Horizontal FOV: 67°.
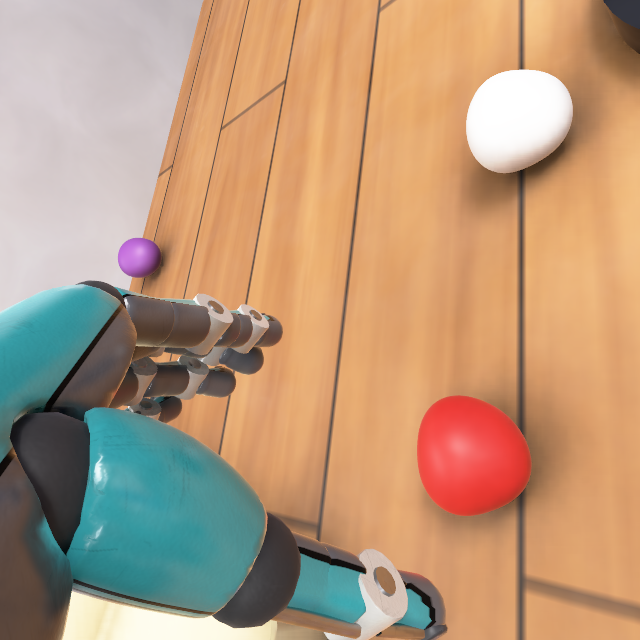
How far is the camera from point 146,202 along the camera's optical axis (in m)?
1.918

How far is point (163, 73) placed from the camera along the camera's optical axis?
2.048m

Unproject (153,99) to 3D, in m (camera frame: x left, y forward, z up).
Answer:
(0.691, 1.999, 0.915)

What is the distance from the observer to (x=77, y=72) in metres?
1.793

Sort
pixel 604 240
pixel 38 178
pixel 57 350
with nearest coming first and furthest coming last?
pixel 57 350 → pixel 604 240 → pixel 38 178

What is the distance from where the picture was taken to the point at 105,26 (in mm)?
1893

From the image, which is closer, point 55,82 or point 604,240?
point 604,240

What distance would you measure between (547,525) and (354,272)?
156 mm

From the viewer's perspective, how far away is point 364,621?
0.242ft

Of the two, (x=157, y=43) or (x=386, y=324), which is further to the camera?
(x=157, y=43)

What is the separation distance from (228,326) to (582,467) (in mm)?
129

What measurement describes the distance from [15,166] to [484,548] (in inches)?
74.35

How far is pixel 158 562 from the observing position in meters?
0.053

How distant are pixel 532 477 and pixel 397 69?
0.814 feet

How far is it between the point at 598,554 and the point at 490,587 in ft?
0.131

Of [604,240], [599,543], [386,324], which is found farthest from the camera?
[386,324]

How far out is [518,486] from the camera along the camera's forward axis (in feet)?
0.513

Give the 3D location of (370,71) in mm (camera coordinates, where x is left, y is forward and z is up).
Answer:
(-33, 319, 165)

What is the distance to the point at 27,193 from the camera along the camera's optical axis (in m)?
1.623

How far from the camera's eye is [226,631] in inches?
10.09

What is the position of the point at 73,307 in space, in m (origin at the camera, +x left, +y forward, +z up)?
(0.037, 0.072, 0.002)

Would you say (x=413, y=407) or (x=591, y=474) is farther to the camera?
(x=413, y=407)

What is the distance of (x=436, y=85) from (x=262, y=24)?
0.953 ft
